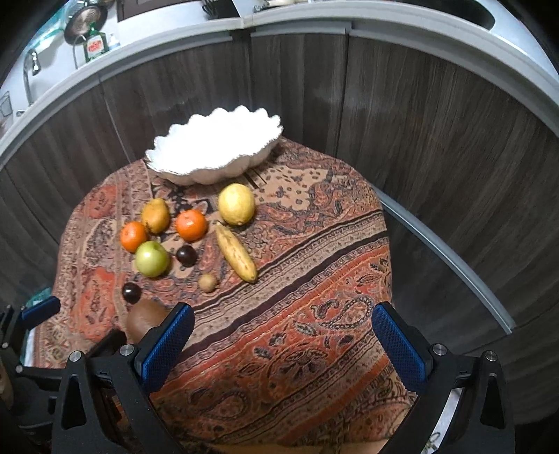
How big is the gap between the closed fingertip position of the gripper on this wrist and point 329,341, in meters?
0.105

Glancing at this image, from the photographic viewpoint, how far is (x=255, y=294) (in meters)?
0.247

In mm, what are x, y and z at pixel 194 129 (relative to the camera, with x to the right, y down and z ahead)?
(-219, -274, 453)

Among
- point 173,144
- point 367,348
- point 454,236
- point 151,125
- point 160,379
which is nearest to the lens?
point 160,379

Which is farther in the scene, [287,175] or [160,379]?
[287,175]

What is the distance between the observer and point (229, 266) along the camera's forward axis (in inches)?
10.72

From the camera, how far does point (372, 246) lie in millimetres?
283

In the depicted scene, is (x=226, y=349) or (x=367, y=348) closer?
(x=367, y=348)

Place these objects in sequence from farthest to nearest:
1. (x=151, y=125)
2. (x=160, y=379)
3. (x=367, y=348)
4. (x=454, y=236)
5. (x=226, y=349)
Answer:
1. (x=151, y=125)
2. (x=454, y=236)
3. (x=226, y=349)
4. (x=367, y=348)
5. (x=160, y=379)

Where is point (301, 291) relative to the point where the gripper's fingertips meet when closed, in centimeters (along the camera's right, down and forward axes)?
(2.1, 2.3, 11.4)

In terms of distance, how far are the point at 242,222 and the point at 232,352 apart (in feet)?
0.549

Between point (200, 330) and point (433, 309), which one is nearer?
point (200, 330)

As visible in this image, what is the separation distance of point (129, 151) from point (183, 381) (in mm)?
621

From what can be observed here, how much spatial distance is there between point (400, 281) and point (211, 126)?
0.627 metres

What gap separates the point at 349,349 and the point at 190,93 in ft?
2.304

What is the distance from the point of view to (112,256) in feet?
0.910

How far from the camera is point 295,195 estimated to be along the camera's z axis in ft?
1.119

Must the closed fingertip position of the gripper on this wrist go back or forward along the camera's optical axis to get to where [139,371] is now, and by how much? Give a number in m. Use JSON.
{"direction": "back", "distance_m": 0.073}

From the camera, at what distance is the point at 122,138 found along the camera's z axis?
440 mm

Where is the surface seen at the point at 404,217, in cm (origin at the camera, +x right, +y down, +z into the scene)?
(25.5, -4.9, 40.0)

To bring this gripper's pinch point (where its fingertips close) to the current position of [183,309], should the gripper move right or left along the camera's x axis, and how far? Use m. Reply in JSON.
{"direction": "left", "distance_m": 0.052}

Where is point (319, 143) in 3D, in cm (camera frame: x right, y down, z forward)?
(9.1, -23.9, 49.0)

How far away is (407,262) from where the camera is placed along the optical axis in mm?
450

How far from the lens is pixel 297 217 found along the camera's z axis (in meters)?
0.320

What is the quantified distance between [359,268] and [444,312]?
362 millimetres

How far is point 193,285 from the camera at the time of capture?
0.828ft

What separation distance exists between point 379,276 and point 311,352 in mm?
128
